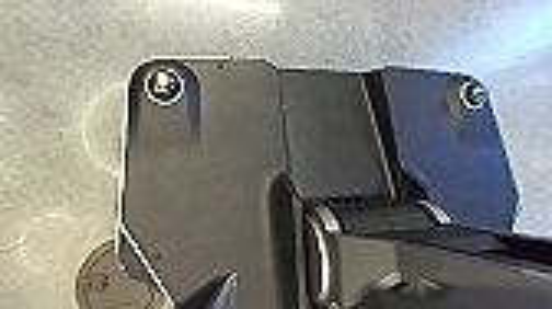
Input: what's the real distance pixel (x=445, y=119) to pixel (x=359, y=264)
Measure in meters. A rough figure will do.
Output: 0.36
Input: Farther one, pixel (x=451, y=87) or pixel (x=349, y=202)?
Output: pixel (x=451, y=87)
Input: Compared with pixel (x=445, y=119), is pixel (x=359, y=264) farther from the camera?
Output: nope
Input: I'd like to know the distance between pixel (x=349, y=202) and pixel (x=372, y=281). Measure in meters. A rough figure will do.
Output: 0.18
Input: camera to pixel (x=372, y=281) distance pls
Measure in meters. A rough figure will do.
Output: 0.31
